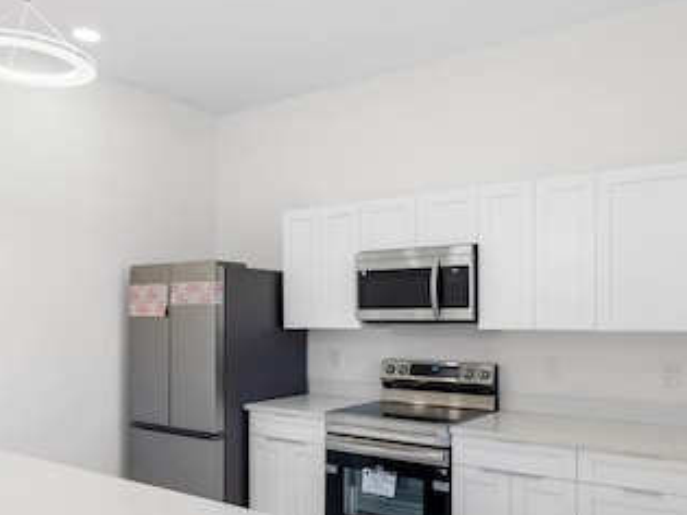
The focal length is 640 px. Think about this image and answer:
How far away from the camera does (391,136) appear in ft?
13.4

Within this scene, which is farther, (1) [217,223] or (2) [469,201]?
(1) [217,223]

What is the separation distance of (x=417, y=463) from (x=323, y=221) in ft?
5.27

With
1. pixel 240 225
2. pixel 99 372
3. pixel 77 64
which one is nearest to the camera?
pixel 77 64

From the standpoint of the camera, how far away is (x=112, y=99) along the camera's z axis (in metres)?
4.32

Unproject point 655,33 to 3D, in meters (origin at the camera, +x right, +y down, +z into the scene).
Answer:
(1.55, -1.10, 3.18)

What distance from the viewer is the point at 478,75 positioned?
3.74 m

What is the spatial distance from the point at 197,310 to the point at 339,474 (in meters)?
1.27

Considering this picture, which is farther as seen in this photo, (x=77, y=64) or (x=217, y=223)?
(x=217, y=223)

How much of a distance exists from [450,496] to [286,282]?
1744mm

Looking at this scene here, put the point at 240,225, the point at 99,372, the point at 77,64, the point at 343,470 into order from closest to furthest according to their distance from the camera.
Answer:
the point at 77,64 → the point at 343,470 → the point at 99,372 → the point at 240,225

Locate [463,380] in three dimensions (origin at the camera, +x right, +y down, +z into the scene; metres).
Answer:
(0.69, 0.71, 3.53)

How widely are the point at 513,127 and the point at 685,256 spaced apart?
127 centimetres

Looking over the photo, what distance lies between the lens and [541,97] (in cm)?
351

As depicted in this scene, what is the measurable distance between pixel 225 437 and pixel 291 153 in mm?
2015

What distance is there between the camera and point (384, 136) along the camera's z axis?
4.10 metres

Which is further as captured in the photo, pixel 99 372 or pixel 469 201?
pixel 99 372

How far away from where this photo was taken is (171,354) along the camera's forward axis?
3884 mm

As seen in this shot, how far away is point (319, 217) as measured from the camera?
13.0 feet

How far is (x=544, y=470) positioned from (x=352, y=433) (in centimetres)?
102

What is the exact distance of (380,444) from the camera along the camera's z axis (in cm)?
316

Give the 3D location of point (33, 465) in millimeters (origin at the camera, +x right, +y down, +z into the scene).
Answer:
(-1117, 761, 2314)

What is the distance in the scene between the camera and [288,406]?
3.69 meters
